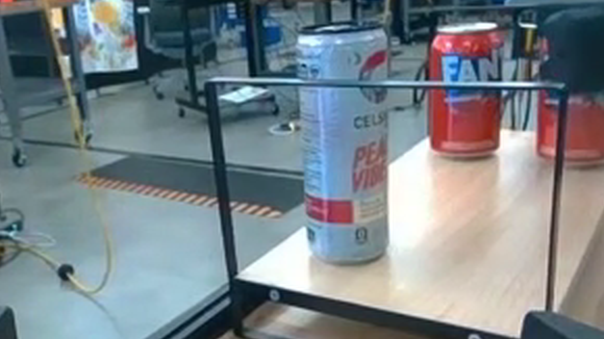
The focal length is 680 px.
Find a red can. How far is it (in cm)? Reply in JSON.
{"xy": [465, 57], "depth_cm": 61.2}
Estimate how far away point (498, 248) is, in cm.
45.5
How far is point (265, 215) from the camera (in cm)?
278.6
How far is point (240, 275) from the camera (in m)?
0.459
